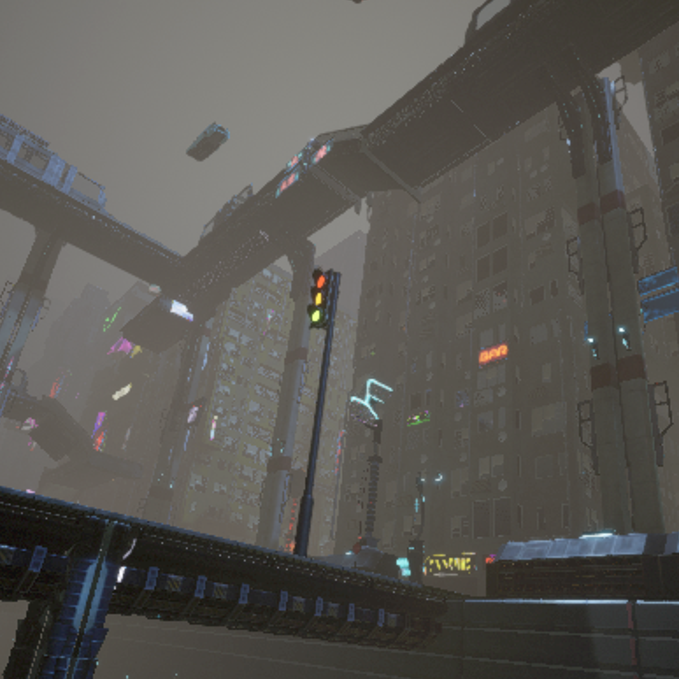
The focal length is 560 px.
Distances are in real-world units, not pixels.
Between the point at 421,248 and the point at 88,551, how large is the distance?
3846 centimetres

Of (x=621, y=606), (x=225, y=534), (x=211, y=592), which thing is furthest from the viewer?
(x=225, y=534)

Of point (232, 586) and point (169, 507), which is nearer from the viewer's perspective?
point (232, 586)

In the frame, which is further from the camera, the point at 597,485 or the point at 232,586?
the point at 597,485

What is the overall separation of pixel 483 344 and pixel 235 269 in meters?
25.1

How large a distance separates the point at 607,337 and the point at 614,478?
6.43 meters

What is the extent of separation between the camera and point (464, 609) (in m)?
19.0

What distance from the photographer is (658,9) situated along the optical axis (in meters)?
27.7

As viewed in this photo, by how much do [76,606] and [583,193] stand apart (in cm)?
2828

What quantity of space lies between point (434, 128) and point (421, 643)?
27949mm

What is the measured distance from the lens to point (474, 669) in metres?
17.7

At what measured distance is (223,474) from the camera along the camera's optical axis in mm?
69335

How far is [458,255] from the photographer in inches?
1797

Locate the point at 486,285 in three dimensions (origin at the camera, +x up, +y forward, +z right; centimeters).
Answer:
(354, 3948, 1026)

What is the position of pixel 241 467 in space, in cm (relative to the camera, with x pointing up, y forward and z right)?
(-1688, 7149, -1268)

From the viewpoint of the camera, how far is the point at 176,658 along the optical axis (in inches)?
1235

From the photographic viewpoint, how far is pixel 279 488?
38.5m

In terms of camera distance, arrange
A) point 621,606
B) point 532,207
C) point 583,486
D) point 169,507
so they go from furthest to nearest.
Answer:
point 169,507 > point 532,207 > point 583,486 > point 621,606

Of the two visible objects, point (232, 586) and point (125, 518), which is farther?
point (232, 586)

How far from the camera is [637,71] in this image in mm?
54573

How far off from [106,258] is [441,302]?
3215 cm

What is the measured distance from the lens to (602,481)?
21.8m

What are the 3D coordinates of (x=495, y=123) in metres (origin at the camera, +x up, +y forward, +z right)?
(12.09, 33.71, 8.98)
